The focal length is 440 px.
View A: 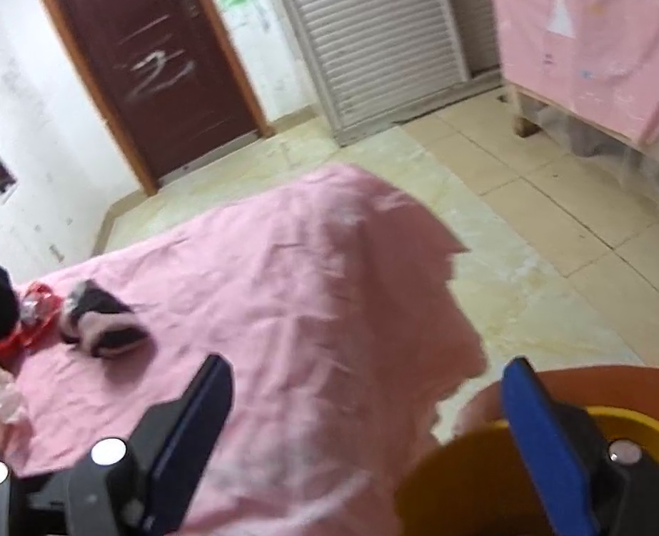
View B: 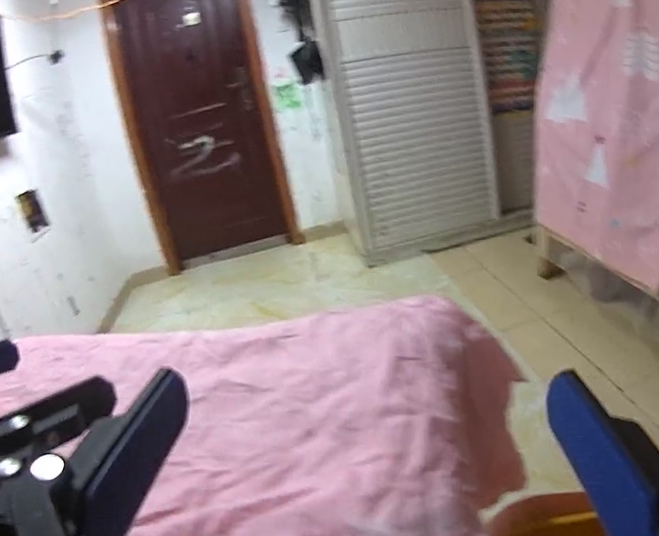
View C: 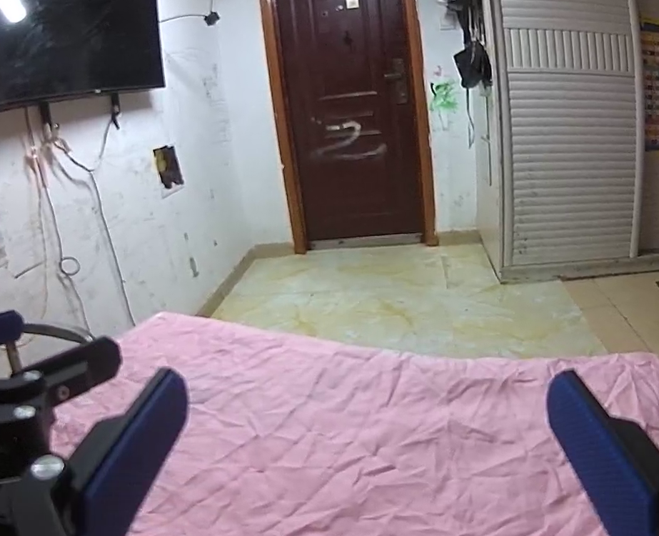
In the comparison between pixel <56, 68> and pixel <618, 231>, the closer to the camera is pixel <56, 68>.
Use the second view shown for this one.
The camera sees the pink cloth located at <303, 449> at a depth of 274 mm.
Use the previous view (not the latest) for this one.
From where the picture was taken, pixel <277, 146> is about 2580 mm away.
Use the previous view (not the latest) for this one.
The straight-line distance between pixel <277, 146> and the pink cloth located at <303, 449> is 2476 mm.
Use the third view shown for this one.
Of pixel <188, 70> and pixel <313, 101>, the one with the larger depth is pixel <313, 101>.
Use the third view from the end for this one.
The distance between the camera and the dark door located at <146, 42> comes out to 2186 mm.
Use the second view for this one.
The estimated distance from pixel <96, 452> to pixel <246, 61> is 2688 mm.
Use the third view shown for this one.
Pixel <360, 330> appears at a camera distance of 1917 mm.
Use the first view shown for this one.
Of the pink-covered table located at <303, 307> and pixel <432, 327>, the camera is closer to the pink-covered table located at <303, 307>.
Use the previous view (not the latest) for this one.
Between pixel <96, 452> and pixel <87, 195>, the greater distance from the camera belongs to pixel <87, 195>.
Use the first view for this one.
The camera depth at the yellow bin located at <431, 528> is 303 mm.
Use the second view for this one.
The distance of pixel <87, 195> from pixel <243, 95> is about 1121 mm.
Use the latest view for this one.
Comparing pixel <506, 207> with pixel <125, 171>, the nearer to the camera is pixel <125, 171>.
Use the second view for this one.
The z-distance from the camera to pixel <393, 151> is 2078 mm.
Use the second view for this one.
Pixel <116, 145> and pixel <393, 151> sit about 1691 mm from each other.
